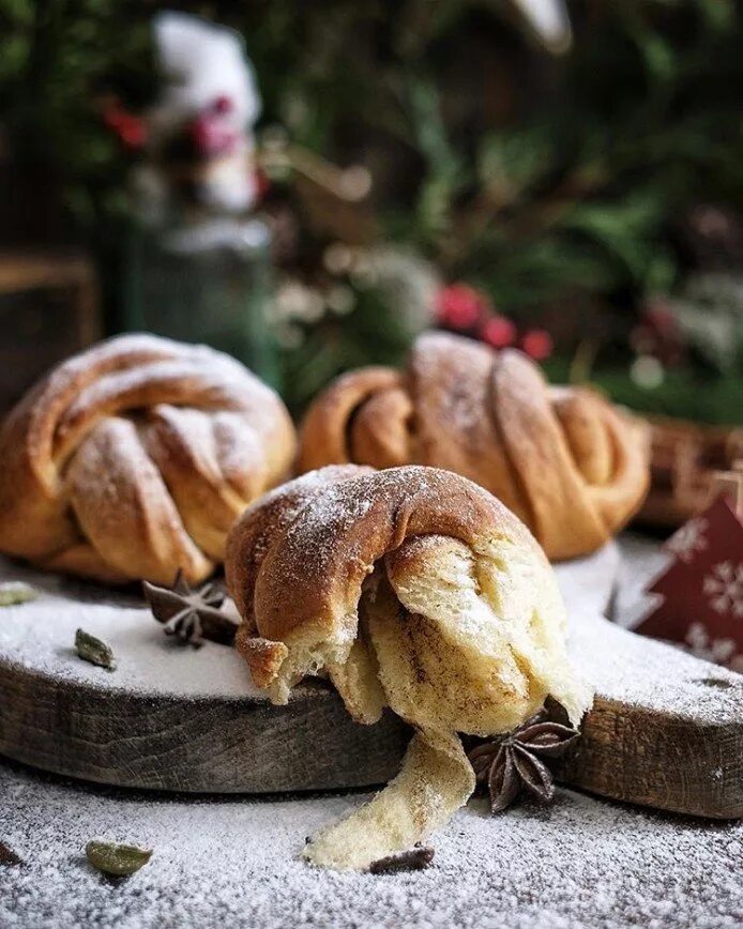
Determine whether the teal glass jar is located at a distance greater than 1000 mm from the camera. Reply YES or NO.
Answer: NO.
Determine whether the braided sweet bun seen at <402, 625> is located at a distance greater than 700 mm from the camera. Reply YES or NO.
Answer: NO.
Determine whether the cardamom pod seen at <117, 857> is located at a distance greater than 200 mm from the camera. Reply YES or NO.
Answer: YES.
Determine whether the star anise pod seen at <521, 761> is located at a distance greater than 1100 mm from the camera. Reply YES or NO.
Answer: NO.
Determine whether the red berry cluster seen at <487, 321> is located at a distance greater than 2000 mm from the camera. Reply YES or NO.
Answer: NO.
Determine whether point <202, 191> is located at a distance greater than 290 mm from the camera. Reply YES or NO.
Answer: YES.
